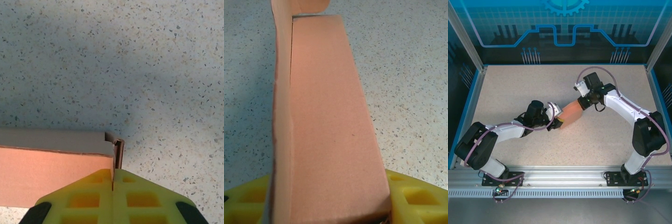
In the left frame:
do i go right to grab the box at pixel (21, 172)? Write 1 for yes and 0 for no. 0
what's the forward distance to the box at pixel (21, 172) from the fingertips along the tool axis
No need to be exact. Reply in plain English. Projected onto the approach axis, the distance from the fingertips to the box at pixel (21, 172) comes to 1 cm.
